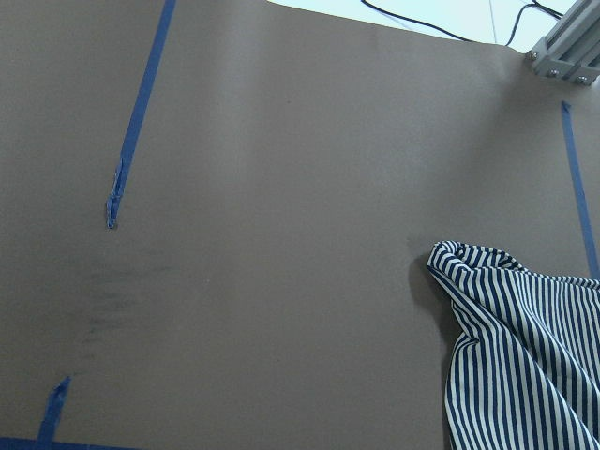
Measure the straight-line distance from the surface at (40, 421) to the surface at (525, 143). Report lengths in mm. Just the number.
=> 447
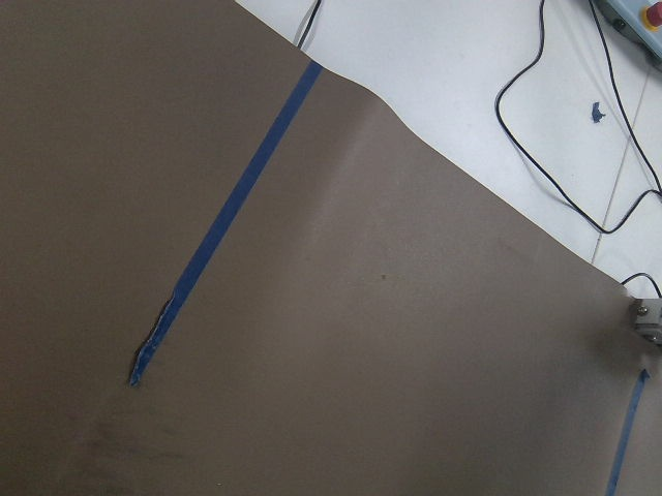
Measure the straight-line distance from the surface at (253, 28) to the surface at (351, 314). Report lengths in mm. Just the number.
=> 216
